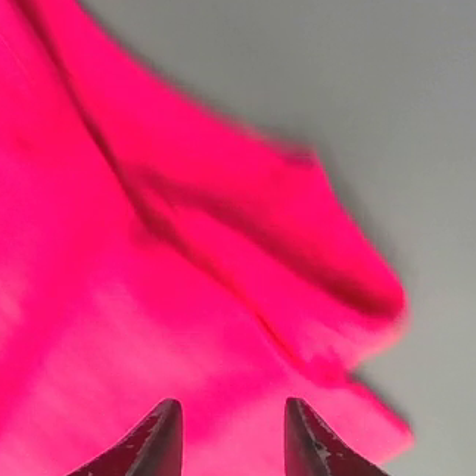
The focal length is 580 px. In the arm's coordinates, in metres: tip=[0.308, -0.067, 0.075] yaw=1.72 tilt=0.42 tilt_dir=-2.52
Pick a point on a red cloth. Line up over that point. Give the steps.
Red cloth: at (31, 246)
Spot straight below the gripper: (267, 305)
Error right in the image ≈ -0.080 m
Error up in the image ≈ 0.017 m
Image right, in the arm's axes = (cos(yaw), sin(yaw)) = (cos(1.72), sin(1.72)) = (-0.149, 0.989)
Image up, in the arm's axes = (-sin(yaw), cos(yaw)) = (-0.989, -0.149)
Move = error right · image right + error up · image up = -0.080 · (-0.149, 0.989) + 0.017 · (-0.989, -0.149) = (-0.005, -0.082) m
New position = tip + move = (0.308, -0.067) + (-0.005, -0.082) = (0.303, -0.149) m
Distance to move = √((-0.005)² + (-0.082)²) = 0.082 m
Lined up before the move (within 0.02 m)? 0.082 ≥ 0.02, so no
